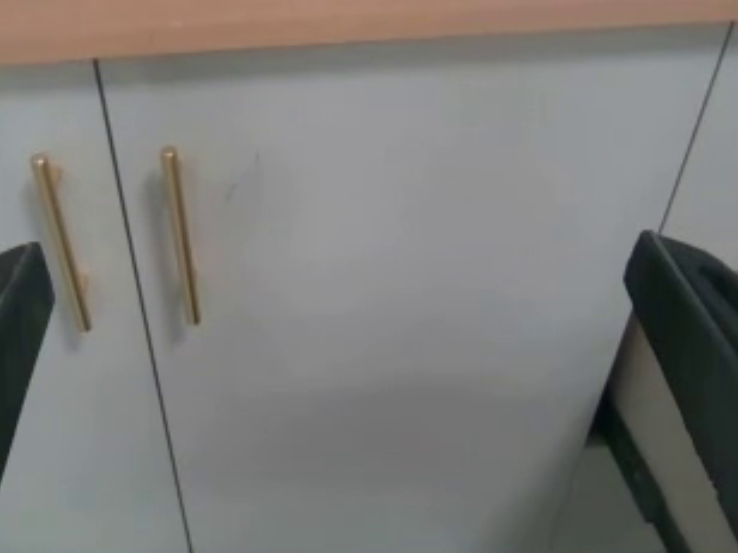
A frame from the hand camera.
Input: Give an estimate of the distance between the surface at (492, 219) and the surface at (331, 152). Answer in centimeters. No need to be exact. Leave out the unit.
Output: 13
Input: Give an estimate of the distance between the surface at (674, 89) and the surface at (183, 405). Answer in centimeters. No need to be exact. Leave out the unit.
Output: 42
Input: Give an estimate of the distance between the surface at (643, 106) and the surface at (247, 405). Answer in centimeters. No need to be exact. Leave out the unit.
Output: 36
Input: Which is nearest the camera out of the surface at (643, 106) and the surface at (545, 25)?
Output: surface at (545, 25)
Input: Give me the depth of the surface at (331, 152). Answer in centimeters. No need to be exact. Leave out the unit.
Output: 49
Input: Is it the surface at (674, 89) or the surface at (247, 405) that's closer to the camera?
Output: surface at (674, 89)
